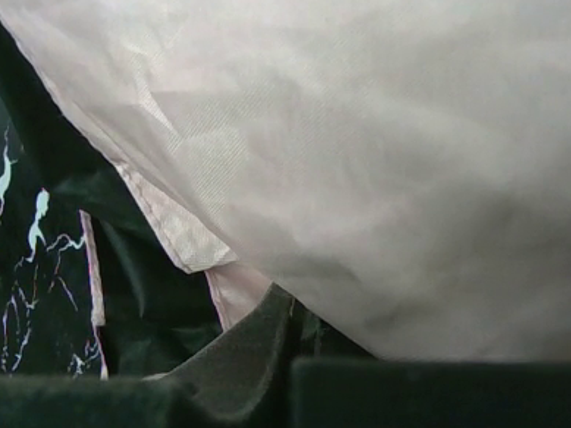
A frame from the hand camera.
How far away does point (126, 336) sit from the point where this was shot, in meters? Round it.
0.22
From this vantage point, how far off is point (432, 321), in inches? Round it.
3
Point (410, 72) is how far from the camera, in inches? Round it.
3
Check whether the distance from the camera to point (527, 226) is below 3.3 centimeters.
No.
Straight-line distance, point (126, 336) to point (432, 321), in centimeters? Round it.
16
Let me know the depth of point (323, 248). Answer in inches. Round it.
3
